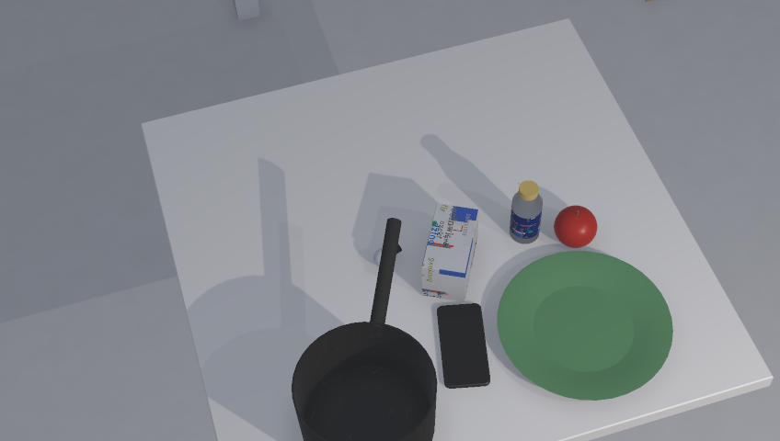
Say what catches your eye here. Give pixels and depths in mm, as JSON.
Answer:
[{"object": "pot", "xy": [367, 375], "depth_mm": 1757}, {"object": "phone", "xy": [463, 345], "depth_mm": 1776}]

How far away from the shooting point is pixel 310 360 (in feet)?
5.52

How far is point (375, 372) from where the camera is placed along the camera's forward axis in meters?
1.76

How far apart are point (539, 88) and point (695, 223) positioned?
100.3cm

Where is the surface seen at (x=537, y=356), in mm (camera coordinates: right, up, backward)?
(220, -202, -1762)

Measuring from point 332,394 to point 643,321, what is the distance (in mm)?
482

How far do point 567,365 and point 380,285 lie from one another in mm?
307

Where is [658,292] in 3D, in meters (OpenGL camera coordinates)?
(0.409, -0.110, -1.808)

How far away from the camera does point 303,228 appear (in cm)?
192.5

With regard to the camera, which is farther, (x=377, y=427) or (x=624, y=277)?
(x=624, y=277)

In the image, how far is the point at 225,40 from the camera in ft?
11.01

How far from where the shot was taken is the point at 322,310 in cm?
183.1

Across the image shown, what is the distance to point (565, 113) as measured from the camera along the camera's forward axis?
80.83 inches

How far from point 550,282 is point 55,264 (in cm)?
152.3

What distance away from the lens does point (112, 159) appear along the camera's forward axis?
3.11m

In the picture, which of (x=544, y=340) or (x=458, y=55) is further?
(x=458, y=55)

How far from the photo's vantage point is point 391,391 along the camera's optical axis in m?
1.74
